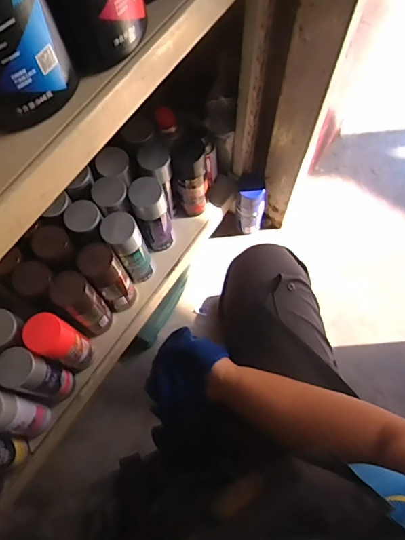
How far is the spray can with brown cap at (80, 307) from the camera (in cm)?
77.9
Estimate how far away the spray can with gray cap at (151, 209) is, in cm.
84.1
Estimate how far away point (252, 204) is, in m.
0.994
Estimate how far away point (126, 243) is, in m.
0.792
